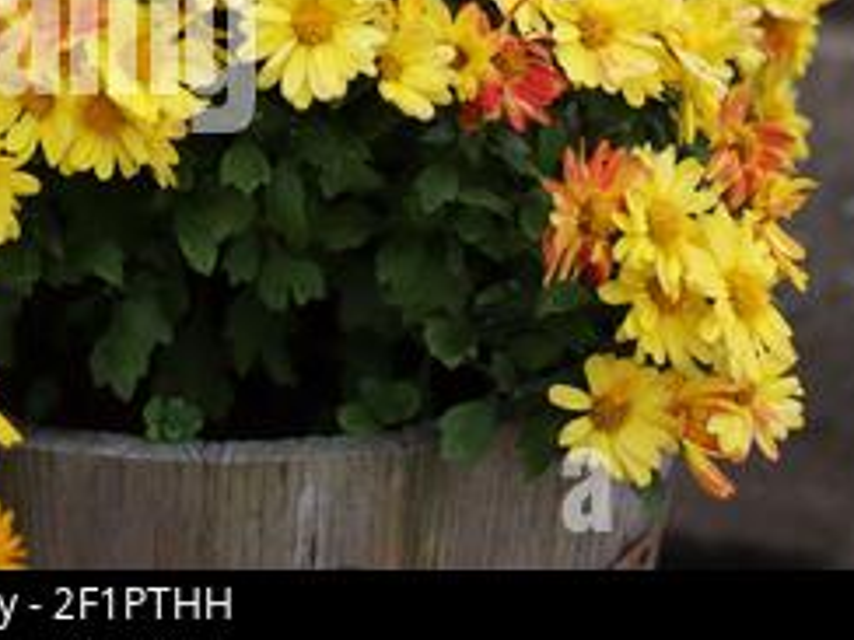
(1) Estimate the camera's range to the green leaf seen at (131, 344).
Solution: Around 47in.
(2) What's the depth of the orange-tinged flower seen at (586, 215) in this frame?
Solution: Around 46in.
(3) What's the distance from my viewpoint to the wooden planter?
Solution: Around 47in.
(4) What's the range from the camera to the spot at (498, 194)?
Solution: Around 47in.
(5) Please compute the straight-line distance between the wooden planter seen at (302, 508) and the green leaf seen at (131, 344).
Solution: Around 3in.
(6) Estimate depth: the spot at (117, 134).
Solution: Around 44in.
